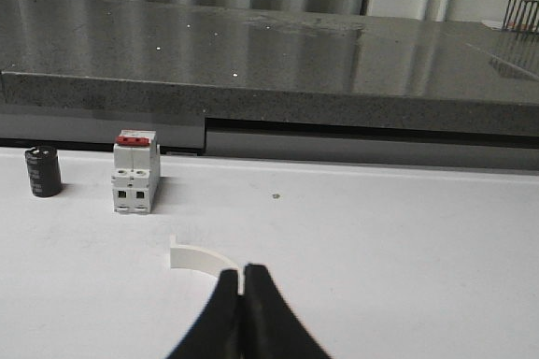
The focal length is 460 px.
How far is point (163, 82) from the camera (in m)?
0.54
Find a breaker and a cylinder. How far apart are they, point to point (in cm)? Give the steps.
Breaker: pixel (136, 154), depth: about 45.0 cm
Cylinder: pixel (41, 159), depth: about 46.2 cm
Gap in the image plane: about 9.7 cm
Depth gap = 46.2 - 45.0 = 1.2 cm
Distance = sqrt(gap in the image plane^2 + depth gap^2) = sqrt(9.7^2 + 1.2^2) = 9.8 cm
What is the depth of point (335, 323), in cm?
35.4
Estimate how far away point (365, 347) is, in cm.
33.6
